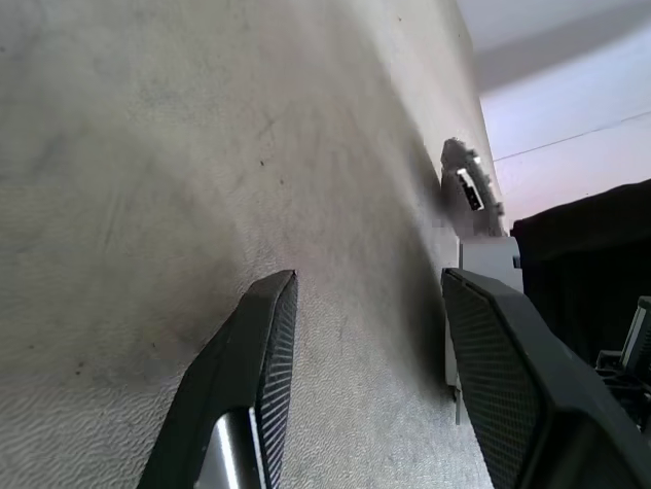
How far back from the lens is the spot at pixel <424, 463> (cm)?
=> It's 16.6 cm away.
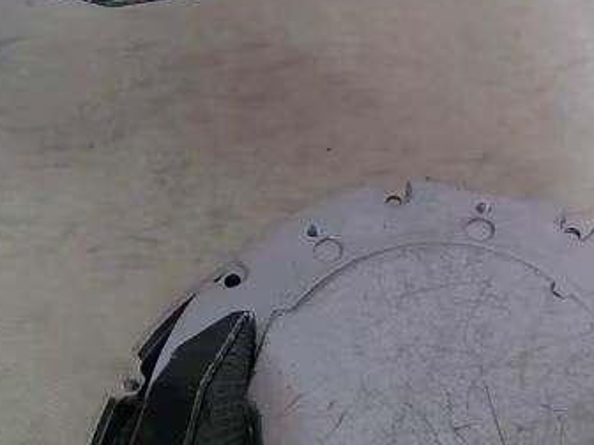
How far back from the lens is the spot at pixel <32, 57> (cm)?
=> It's 18.4 cm away.
